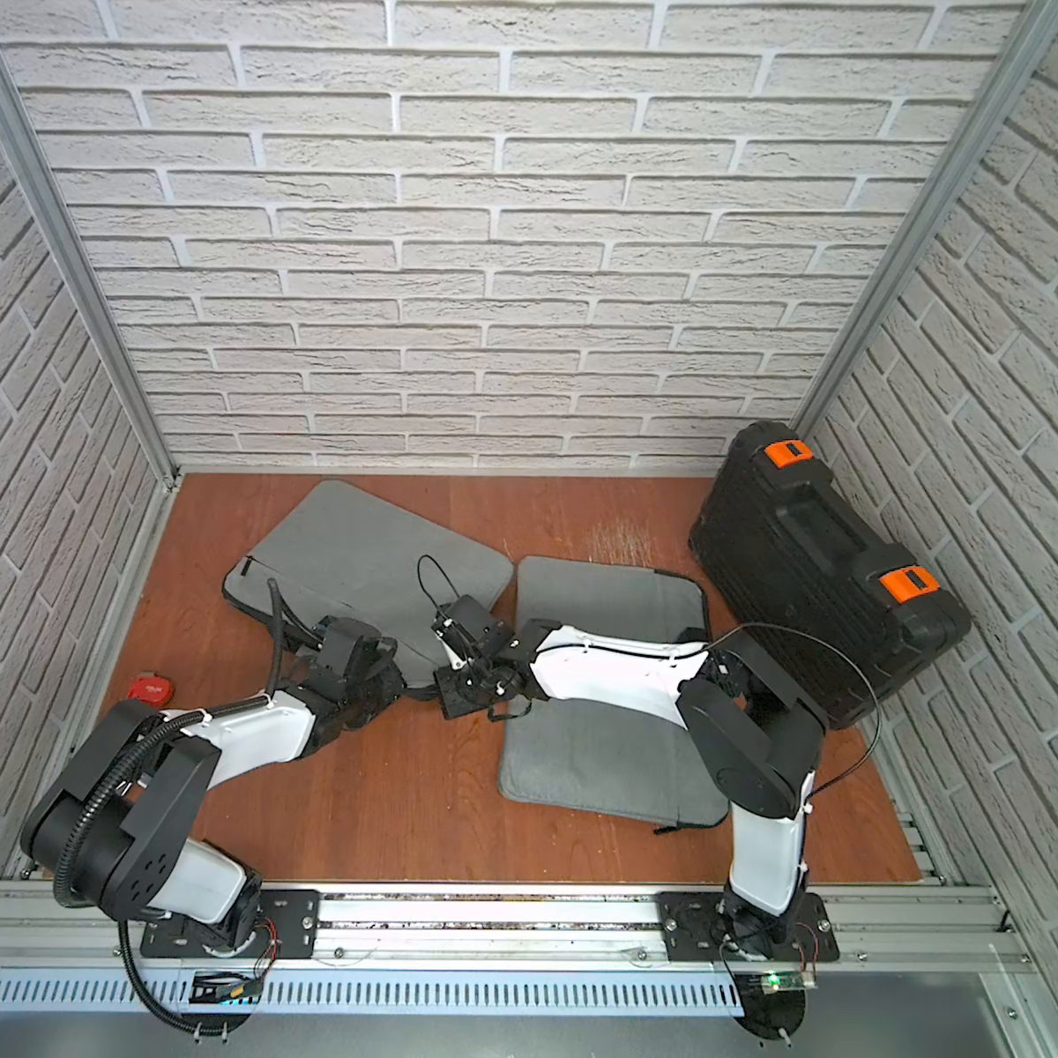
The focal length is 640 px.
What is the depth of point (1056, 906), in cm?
70.3
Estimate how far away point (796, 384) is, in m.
1.120
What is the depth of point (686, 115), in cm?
79.6
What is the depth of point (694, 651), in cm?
54.8
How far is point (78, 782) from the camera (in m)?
0.461
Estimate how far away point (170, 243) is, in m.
0.930
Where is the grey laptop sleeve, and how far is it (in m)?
(640, 766), 0.846 m
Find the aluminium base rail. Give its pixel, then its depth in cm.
(368, 927), 76.5 cm
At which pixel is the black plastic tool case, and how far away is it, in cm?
(781, 547), 87.7 cm
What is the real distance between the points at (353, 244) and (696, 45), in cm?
48.7
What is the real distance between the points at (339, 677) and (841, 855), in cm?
68.0
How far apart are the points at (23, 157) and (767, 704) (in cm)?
105.4
